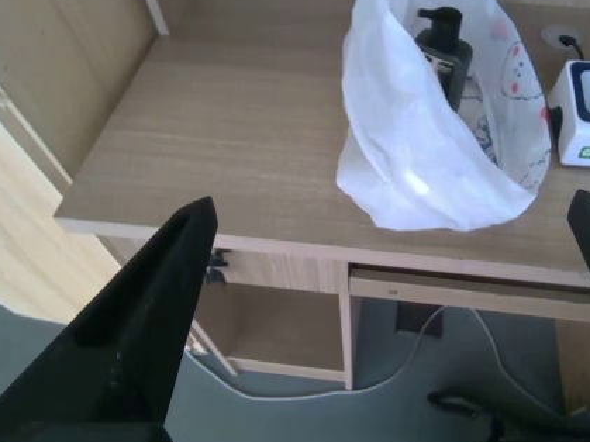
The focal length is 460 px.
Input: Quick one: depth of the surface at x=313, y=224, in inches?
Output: Close to 18.3 inches.
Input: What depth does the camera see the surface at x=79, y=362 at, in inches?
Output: 3.2 inches from the camera.
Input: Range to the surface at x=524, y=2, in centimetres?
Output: Roughly 65.0 centimetres from the viewpoint.
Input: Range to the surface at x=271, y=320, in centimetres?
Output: I'd say 100.9 centimetres.
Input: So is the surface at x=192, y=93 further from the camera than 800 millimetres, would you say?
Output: No.
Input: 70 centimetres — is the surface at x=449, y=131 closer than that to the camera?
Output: Yes.
